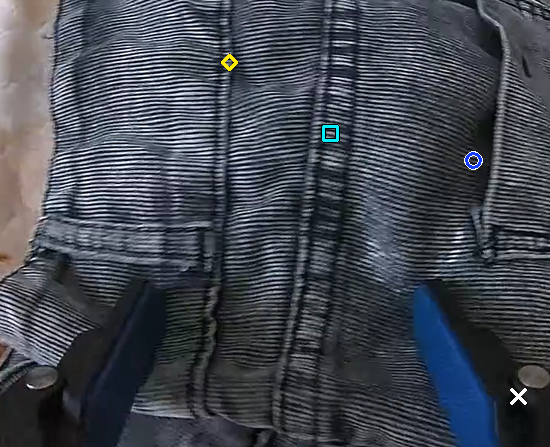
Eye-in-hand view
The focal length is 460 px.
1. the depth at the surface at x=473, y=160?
11.6 cm
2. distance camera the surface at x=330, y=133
11.9 cm
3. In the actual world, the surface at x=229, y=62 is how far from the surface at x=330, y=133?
3.8 cm
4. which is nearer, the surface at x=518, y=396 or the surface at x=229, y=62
the surface at x=518, y=396
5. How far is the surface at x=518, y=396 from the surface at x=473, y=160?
6.8 cm
